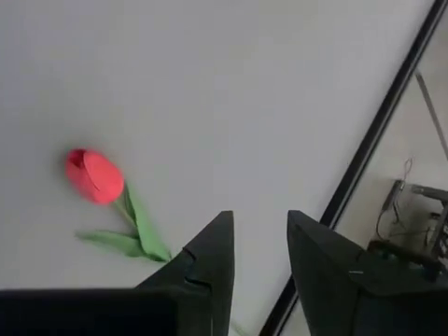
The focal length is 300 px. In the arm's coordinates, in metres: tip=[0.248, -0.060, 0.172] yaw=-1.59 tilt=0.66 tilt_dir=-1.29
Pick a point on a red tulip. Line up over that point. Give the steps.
Red tulip: pixel (94, 176)
Going straight down, the gripper lands at: (118, 162)
Error right in the image ~ -0.023 m
Error up in the image ~ -0.005 m
Image right, in the arm's axes = (cos(yaw), sin(yaw)) = (cos(-1.59), sin(-1.59)) = (-0.019, -1.000)
Image up, in the arm's axes = (-sin(yaw), cos(yaw)) = (1.000, -0.019)
Move = error right * image right + error up * image up = -0.023 * (-0.019, -1.000) + (-0.005) * (1.000, -0.019) = (-0.005, 0.023) m
Goal = tip + move = (0.248, -0.060) + (-0.005, 0.023) = (0.243, -0.037) m
Distance to move = sqrt((-0.005)**2 + 0.023**2) = 0.024 m
Already lined up (within 0.02 m)? 0.024 >= 0.02, so no
